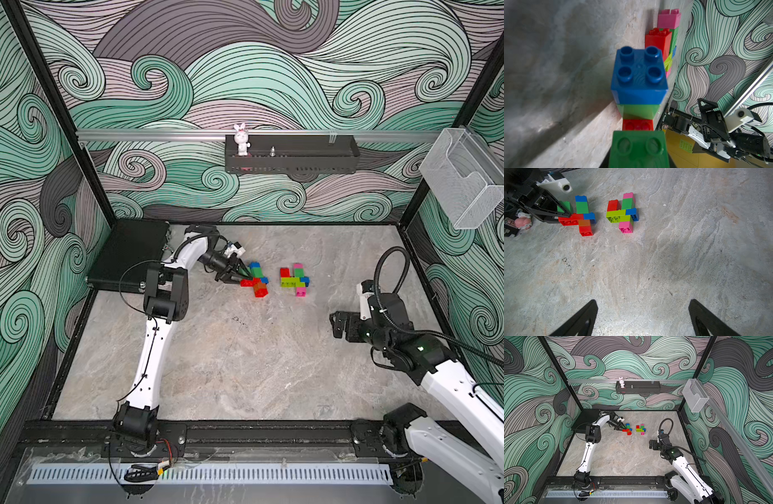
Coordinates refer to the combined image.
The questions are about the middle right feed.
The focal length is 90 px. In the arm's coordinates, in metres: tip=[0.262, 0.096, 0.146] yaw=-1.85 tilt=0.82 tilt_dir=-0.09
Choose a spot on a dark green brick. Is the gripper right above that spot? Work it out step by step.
Dark green brick: at (565, 205)
Where the gripper would land: (653, 294)
Error right in the picture ~ -0.254 m
Error up in the picture ~ 0.233 m
Picture right, in the arm's axes = (cos(yaw), sin(yaw)) = (cos(-1.85), sin(-1.85)) = (-0.276, -0.961)
Picture up, in the arm's axes = (-sin(yaw), cos(yaw)) = (0.961, -0.276)
Move = error right * picture right + error up * picture up = -0.254 * (-0.276, -0.961) + 0.233 * (0.961, -0.276) = (0.294, 0.180) m
Target = tip + move = (0.262, 0.096) + (0.294, 0.180) = (0.556, 0.276) m
Length of the move = sqrt(0.294**2 + 0.180**2) = 0.345 m
Lined up (within 0.02 m)? 0.345 >= 0.02, so no
